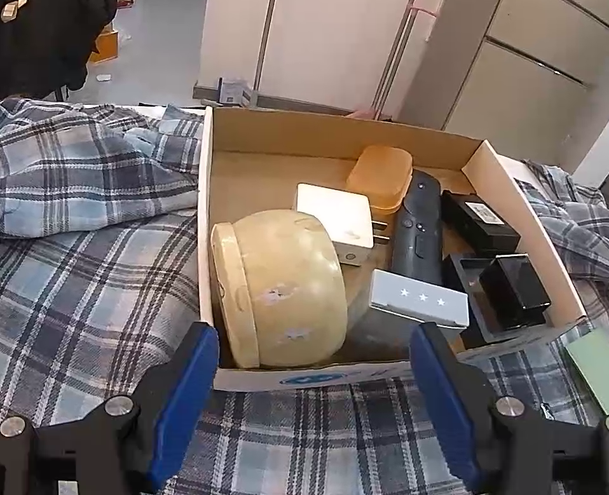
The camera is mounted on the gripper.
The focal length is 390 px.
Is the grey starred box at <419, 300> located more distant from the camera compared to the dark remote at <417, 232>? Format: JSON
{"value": false}
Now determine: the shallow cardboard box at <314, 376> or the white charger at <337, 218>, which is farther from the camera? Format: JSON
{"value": "white charger"}
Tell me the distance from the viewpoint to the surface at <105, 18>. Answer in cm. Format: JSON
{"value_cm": 99.6}
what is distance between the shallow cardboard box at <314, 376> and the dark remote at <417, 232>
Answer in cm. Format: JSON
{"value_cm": 13.8}
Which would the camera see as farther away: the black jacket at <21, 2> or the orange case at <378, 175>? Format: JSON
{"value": "black jacket"}
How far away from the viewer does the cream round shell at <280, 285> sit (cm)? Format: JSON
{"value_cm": 14.7}
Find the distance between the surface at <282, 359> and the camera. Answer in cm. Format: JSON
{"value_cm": 15.4}
